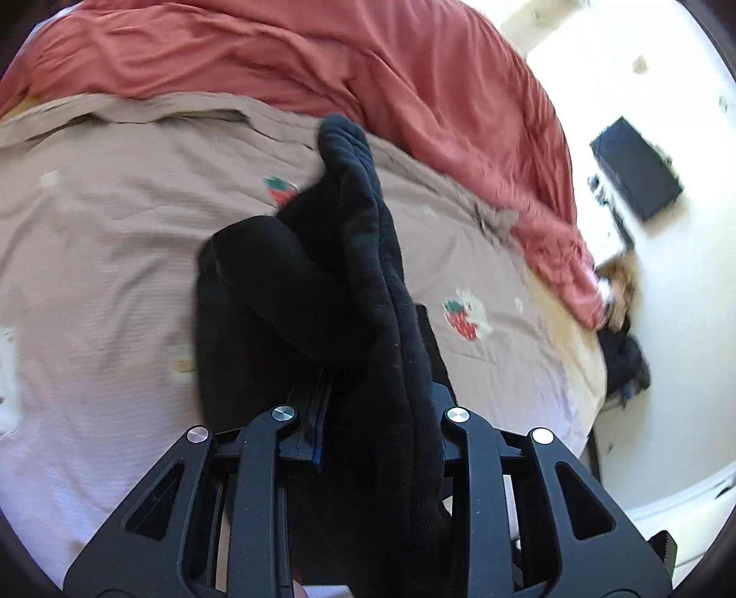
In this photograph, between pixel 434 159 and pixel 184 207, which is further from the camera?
pixel 434 159

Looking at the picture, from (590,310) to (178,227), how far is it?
1.193 metres

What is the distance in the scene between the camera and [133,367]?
0.153 metres

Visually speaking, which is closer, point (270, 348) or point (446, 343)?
point (270, 348)

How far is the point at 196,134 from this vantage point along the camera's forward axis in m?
0.276

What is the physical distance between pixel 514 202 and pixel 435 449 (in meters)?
0.716

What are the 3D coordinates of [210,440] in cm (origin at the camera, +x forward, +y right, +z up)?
(6.1, -4.3, -4.0)

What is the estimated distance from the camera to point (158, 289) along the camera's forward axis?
191 mm

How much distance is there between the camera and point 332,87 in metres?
0.395

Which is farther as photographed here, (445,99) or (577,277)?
(577,277)

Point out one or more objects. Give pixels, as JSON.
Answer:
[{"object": "beige strawberry-print sheet", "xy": [115, 221]}]

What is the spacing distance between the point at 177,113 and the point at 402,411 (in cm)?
42.5

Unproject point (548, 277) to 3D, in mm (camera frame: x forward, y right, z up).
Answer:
(748, 559, 51)

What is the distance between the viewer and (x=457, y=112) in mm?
537

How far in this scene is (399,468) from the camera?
0.207 ft

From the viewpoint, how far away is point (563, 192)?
733 millimetres

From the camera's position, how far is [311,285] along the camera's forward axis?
9.8 cm

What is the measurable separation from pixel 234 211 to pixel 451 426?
277 millimetres
